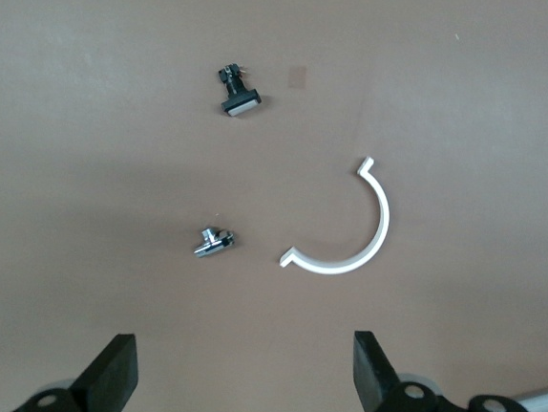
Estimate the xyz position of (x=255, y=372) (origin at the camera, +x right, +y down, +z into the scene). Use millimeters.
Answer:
(-30, 263, 586)

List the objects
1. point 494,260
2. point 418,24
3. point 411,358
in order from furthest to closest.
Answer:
point 411,358 > point 494,260 > point 418,24

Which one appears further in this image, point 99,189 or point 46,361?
point 46,361

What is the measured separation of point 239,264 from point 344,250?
0.514ft

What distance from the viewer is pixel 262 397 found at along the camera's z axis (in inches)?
23.36

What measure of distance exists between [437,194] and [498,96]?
0.15 metres

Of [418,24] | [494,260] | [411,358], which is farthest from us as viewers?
[411,358]

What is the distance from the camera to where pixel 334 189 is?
0.53 m

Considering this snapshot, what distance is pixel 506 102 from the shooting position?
49.4cm

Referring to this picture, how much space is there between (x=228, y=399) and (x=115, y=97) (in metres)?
0.50

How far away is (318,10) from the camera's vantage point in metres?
0.49

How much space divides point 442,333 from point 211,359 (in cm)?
35.7

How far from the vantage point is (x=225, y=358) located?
1.918 ft

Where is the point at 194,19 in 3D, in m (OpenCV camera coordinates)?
(-0.109, -0.254, 0.497)

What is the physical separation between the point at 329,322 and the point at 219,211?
0.777 feet

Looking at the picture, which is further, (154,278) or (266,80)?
(154,278)

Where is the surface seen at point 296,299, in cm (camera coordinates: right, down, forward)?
(3.4, 14.1, 56.0)

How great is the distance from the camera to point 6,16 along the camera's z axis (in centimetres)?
51.0

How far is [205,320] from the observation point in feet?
1.89

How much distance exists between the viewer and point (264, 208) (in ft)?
1.77

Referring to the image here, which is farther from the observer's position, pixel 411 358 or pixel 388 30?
pixel 411 358

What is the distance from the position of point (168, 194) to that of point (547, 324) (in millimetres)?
587

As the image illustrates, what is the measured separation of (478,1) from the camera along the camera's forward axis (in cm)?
47.4
